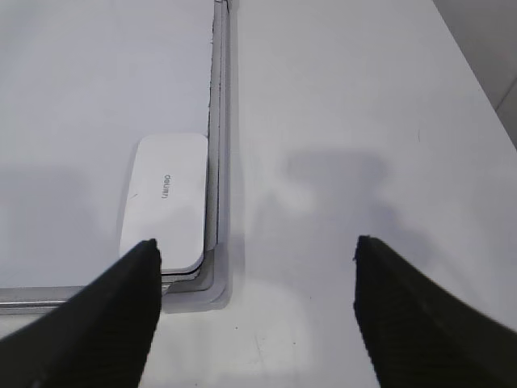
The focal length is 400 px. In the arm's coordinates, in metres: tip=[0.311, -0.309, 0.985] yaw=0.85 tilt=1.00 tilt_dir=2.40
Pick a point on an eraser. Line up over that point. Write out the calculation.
Eraser: pixel (165, 197)
Going straight down, the gripper lands at: (240, 362)
Offset right in the image ≈ -0.061 m
Offset up in the image ≈ 0.112 m
Image right, in the arm's axes = (cos(yaw), sin(yaw)) = (cos(0.85), sin(0.85)) = (0.660, 0.751)
Image up, in the arm's axes = (-sin(yaw), cos(yaw)) = (-0.751, 0.660)
Move = offset right × image right + offset up × image up = -0.061 × (0.660, 0.751) + 0.112 × (-0.751, 0.660) = (-0.124, 0.028) m
Goal = tip + move = (0.311, -0.309) + (-0.124, 0.028) = (0.187, -0.281) m
Distance to move = √((-0.124)² + 0.028²) = 0.127 m
Already lined up (within 0.02 m)? 0.127 ≥ 0.02, so no
